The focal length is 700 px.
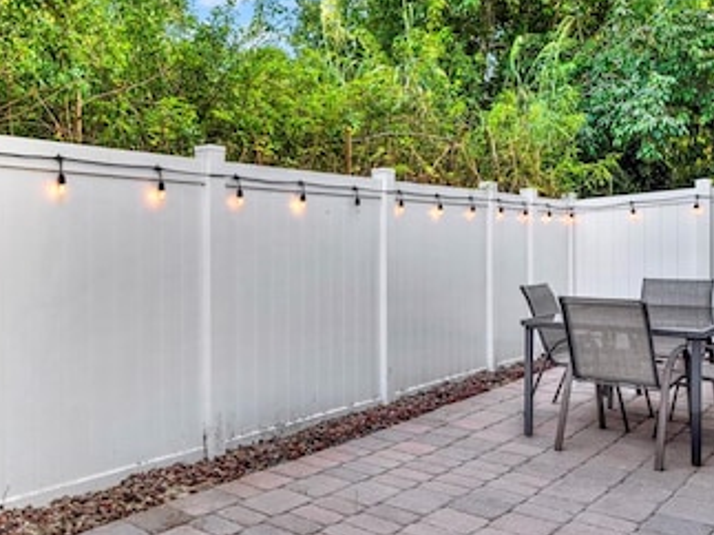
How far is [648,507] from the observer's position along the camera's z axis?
3.57m

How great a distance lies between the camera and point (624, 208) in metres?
7.94

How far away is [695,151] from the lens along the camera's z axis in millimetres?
10558

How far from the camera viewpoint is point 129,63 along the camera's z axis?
148 inches

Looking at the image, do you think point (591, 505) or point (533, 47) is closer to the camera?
point (591, 505)

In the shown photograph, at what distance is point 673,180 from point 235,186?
8.53m

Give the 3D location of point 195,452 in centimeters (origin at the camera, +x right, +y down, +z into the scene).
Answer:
(-89, 100, 375)

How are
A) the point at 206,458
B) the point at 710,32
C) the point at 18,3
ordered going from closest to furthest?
the point at 18,3, the point at 206,458, the point at 710,32

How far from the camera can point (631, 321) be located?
4222 mm

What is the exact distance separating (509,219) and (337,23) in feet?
10.7

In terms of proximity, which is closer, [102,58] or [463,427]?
[102,58]

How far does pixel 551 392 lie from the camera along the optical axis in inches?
239

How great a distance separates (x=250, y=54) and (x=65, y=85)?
5.13 feet

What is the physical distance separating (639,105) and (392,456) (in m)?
7.34

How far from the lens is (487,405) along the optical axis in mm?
5541

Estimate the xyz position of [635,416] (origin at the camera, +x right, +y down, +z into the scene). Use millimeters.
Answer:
(1866, 1018, 5324)

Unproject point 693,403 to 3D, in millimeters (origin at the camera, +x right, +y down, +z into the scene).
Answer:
(1780, 728, 4247)

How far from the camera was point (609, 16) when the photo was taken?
11155 mm

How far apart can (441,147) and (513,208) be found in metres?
0.94

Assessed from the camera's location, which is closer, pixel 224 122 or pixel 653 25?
pixel 224 122

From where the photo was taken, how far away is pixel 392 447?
433 centimetres

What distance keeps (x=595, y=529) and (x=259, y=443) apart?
1.82 m

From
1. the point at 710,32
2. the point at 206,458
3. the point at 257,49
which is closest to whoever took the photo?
the point at 206,458
